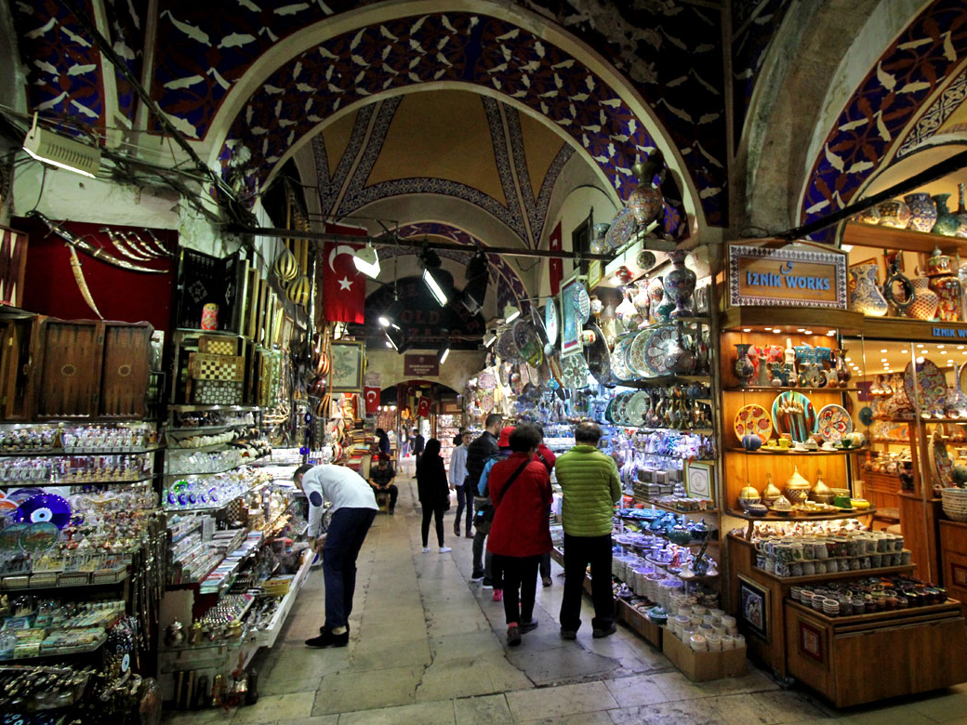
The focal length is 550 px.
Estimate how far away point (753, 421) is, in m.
3.920
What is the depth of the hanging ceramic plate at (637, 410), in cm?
492.6
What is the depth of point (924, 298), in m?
4.738
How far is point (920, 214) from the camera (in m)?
4.883
